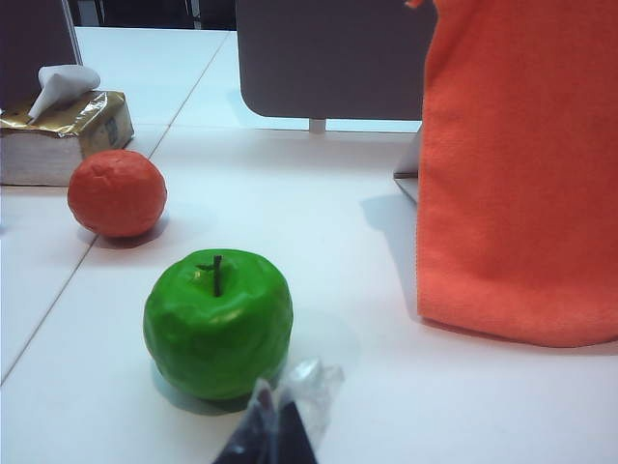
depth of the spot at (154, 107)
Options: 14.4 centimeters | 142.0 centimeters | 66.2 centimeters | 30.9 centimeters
66.2 centimeters
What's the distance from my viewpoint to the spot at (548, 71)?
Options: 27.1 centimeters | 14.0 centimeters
27.1 centimeters
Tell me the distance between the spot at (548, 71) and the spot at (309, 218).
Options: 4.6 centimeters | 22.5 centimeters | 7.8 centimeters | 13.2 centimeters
22.5 centimeters
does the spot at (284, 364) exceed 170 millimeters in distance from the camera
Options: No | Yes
Yes
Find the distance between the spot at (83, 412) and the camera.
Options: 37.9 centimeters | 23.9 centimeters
23.9 centimeters
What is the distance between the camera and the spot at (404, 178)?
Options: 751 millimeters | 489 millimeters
489 millimeters
